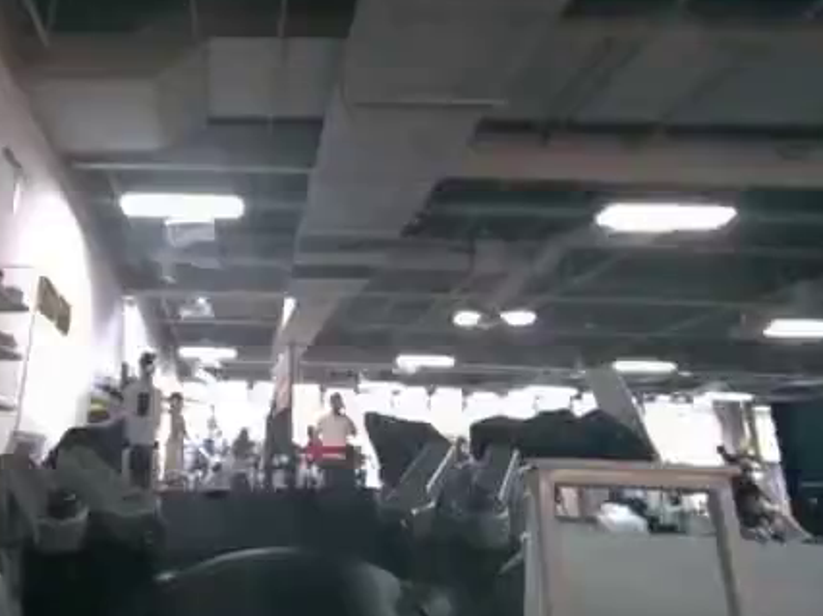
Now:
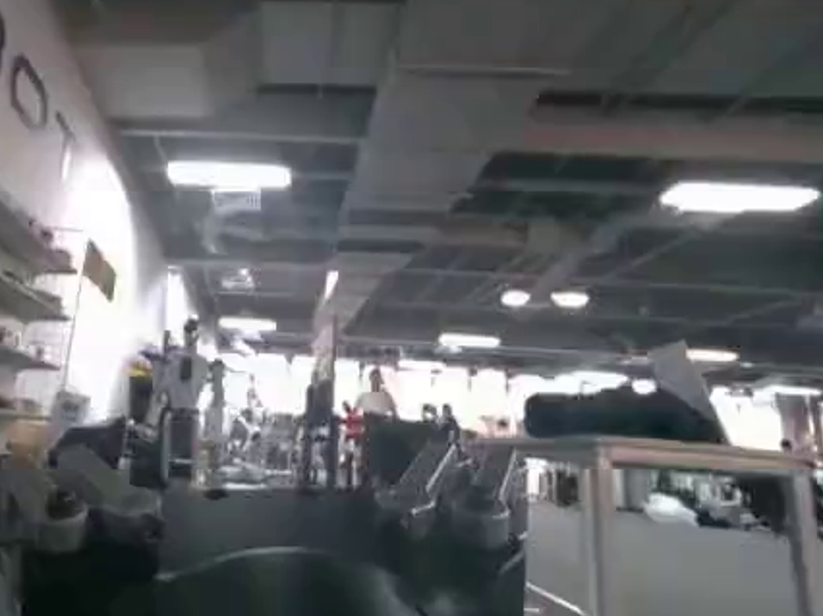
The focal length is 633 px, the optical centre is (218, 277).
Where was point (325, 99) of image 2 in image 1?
[274, 130]
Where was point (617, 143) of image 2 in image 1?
[553, 168]
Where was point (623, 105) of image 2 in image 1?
[557, 132]
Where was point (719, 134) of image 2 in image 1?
[646, 158]
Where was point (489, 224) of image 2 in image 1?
[438, 248]
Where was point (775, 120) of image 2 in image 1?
[694, 144]
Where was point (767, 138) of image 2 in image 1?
[689, 161]
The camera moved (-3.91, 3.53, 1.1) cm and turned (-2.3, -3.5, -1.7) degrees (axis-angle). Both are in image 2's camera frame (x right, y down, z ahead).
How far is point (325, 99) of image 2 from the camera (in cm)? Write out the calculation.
Same point in image 1: (274, 130)
Lens distortion: small
With the camera's turn undone = (274, 130) rotated by (2.3, 3.5, 1.7) degrees = (319, 104)
Parallax in x = 319 − 325 = -6 px, too small to triangulate
Estimated depth ≈ 466.9 cm
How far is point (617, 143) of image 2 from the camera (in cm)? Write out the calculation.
Same point in image 1: (553, 168)
Lens distortion: small
With the camera's turn undone = (553, 168) rotated by (2.3, 3.5, 1.7) degrees = (611, 148)
Parallax in x = 611 − 617 = -6 px, too small to triangulate
Estimated depth ≈ 431.7 cm
